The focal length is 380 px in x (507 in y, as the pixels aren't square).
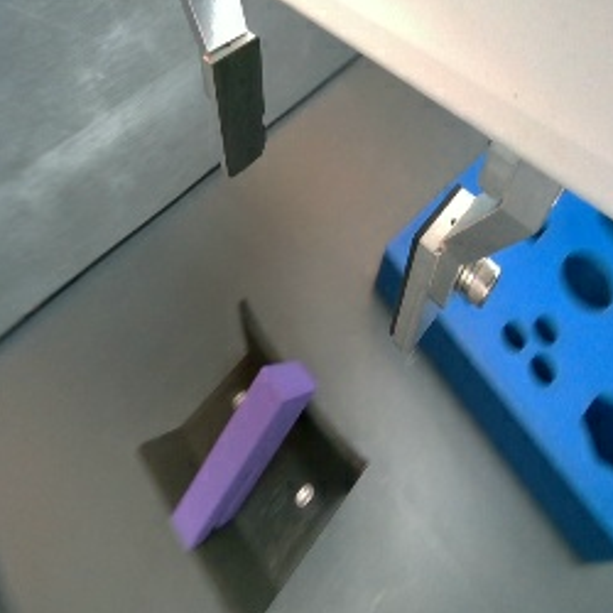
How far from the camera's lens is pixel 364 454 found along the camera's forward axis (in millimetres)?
310

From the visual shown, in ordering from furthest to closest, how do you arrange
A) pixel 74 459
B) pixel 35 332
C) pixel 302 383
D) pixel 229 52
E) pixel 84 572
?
pixel 35 332 > pixel 74 459 > pixel 84 572 > pixel 302 383 > pixel 229 52

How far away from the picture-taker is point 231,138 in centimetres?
14.8

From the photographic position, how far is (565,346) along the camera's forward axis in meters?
0.297

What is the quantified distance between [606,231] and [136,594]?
0.442 meters

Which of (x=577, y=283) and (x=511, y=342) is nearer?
(x=511, y=342)

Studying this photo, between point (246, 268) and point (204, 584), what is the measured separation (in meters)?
0.203

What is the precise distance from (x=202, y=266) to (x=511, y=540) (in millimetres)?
313

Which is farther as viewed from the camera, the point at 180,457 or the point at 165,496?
the point at 180,457

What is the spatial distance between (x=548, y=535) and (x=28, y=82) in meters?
0.506

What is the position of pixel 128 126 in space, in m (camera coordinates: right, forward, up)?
(-0.170, 0.360, 0.129)

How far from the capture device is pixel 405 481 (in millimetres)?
304

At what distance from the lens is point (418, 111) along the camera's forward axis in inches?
17.94

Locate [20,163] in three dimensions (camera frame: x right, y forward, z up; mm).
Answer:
(-246, 321, 93)

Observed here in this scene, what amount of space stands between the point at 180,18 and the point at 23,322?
26.4 cm

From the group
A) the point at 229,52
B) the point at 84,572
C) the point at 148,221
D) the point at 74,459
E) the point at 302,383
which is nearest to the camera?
the point at 229,52

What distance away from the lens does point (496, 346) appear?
0.294 m

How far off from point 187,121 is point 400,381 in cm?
28.4

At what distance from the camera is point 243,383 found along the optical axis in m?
0.320

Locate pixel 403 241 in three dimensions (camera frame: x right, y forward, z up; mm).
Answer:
(82, 326, 41)

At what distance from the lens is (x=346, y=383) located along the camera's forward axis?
33.2 cm

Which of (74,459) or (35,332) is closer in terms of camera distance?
(74,459)

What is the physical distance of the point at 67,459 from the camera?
299mm
